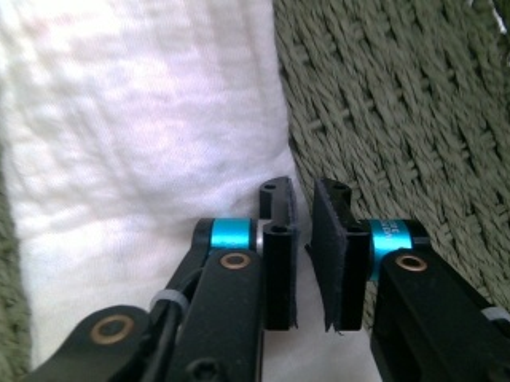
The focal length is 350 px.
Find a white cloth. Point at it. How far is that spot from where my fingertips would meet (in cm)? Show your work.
Where the fingertips would meet: pixel (297, 213), depth ≈ 11.4 cm
White cloth: pixel (142, 109), depth ≈ 10.9 cm
Forward = object depth − fingertip depth = 10.9 − 11.4 = -0.5 cm
Right of the fingertips ≈ -4.9 cm
Down from the fingertips ≈ -3.3 cm
Distance = √(forward² + right² + down²) = √((-0.5)² + (-4.9)² + (-3.3)²) = 5.9 cm
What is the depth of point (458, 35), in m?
0.115
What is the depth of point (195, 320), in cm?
5.6
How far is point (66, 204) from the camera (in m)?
0.107
